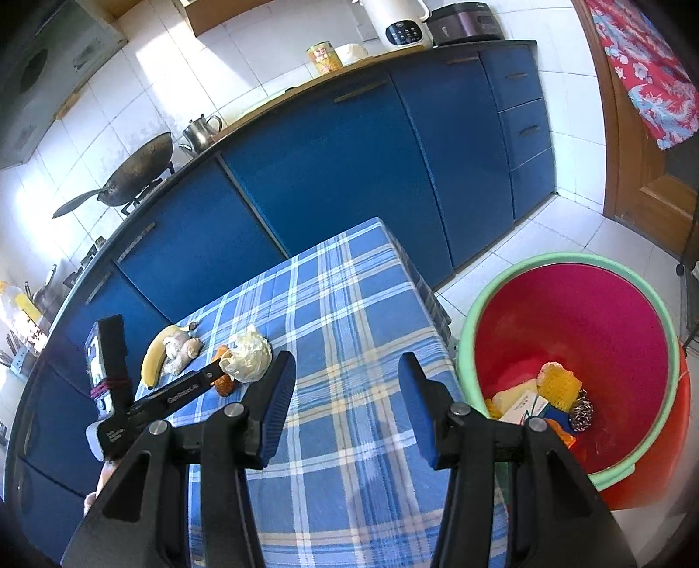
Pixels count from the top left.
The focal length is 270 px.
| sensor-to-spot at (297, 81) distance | 32.8 inches |
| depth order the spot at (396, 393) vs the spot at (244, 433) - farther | the spot at (396, 393) |
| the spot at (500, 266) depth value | 35.6 inches |
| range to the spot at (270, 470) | 7.6 inches |
